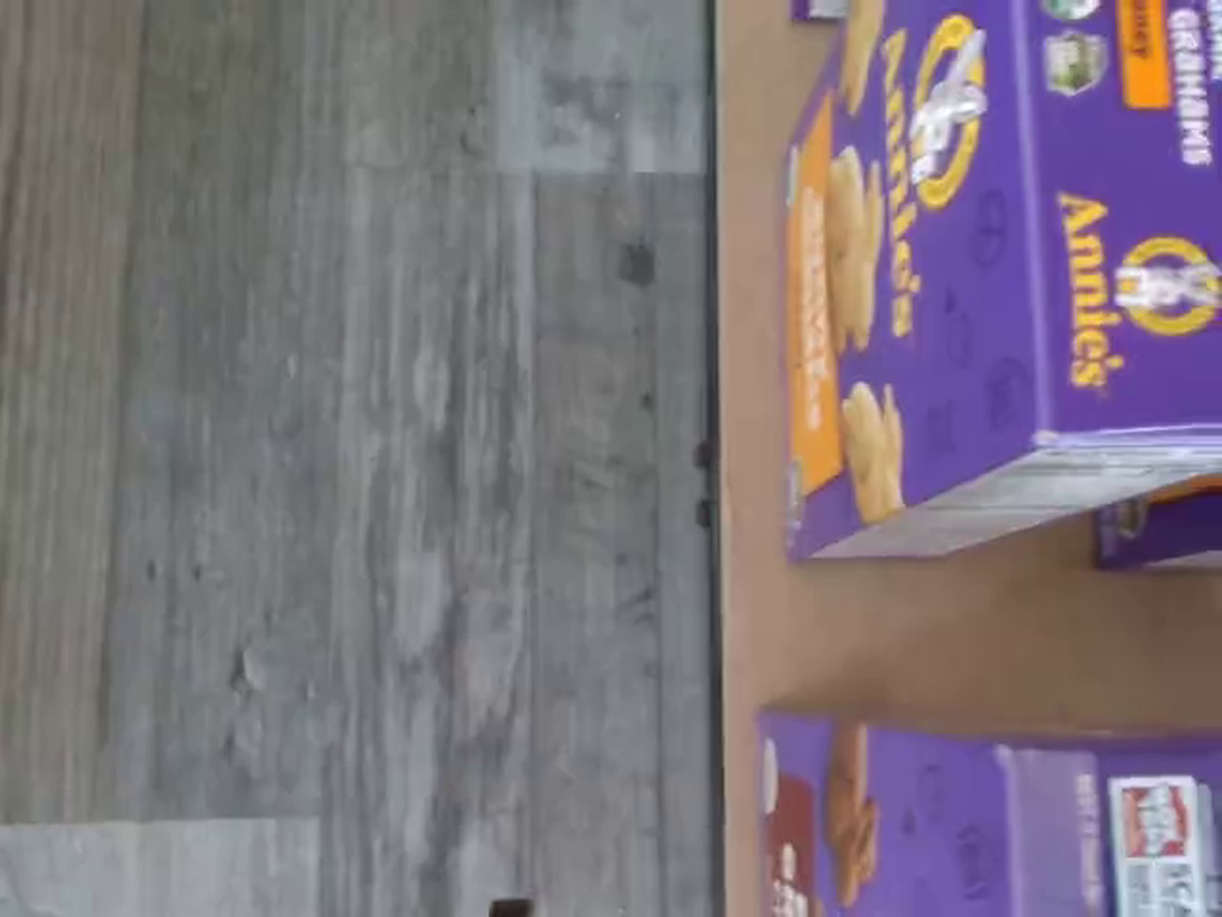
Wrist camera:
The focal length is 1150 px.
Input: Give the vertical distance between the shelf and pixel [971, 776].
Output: 189 millimeters
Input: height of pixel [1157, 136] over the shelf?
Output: 201 millimeters
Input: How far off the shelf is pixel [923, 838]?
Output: 166 millimeters
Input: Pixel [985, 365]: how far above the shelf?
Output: 181 millimeters
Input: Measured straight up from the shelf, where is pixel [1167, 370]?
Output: 201 millimeters
